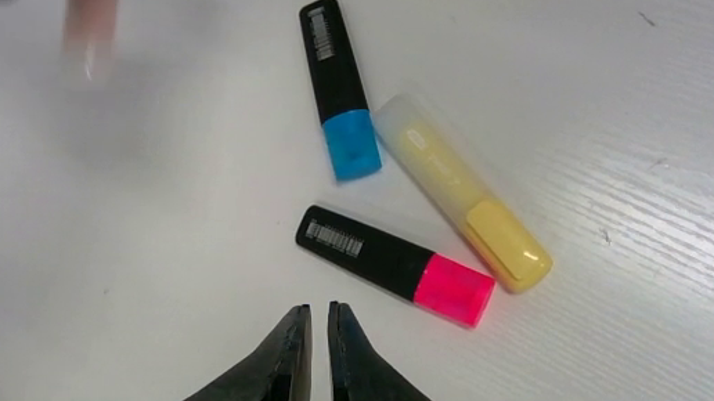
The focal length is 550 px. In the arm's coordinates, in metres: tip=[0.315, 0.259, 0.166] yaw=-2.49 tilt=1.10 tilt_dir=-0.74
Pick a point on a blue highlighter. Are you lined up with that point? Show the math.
Blue highlighter: pixel (341, 97)
Spot straight below the gripper: (421, 334)
Offset right in the picture ~ -0.033 m
Offset up in the picture ~ 0.125 m
Picture right, in the arm's axes = (cos(yaw), sin(yaw)) = (cos(-2.49), sin(-2.49)) = (-0.795, -0.606)
Picture up, in the arm's axes = (-sin(yaw), cos(yaw)) = (0.606, -0.795)
Move = offset right * picture right + offset up * picture up = -0.033 * (-0.795, -0.606) + 0.125 * (0.606, -0.795) = (0.102, -0.079) m
Target = tip + move = (0.315, 0.259) + (0.102, -0.079) = (0.417, 0.180) m
Length of the move = sqrt(0.102**2 + (-0.079)**2) = 0.129 m
Lined up (within 0.02 m)? 0.129 >= 0.02, so no
